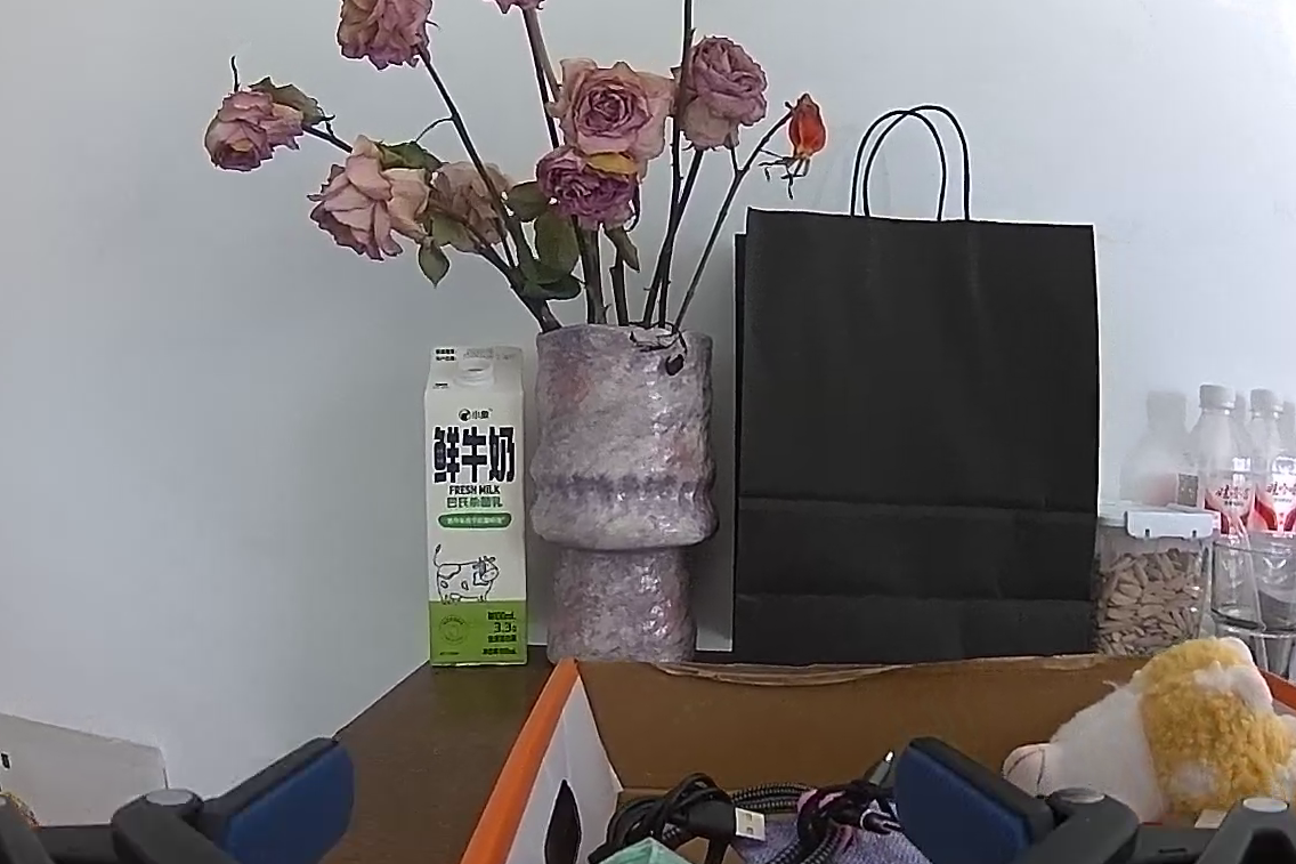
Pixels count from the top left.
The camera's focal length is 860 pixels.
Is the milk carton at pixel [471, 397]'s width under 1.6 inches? No.
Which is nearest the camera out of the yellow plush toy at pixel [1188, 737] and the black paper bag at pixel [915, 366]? The yellow plush toy.
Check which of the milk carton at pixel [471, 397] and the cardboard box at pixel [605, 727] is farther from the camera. The milk carton.
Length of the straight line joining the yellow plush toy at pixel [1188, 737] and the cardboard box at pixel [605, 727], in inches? About 9.8 inches.
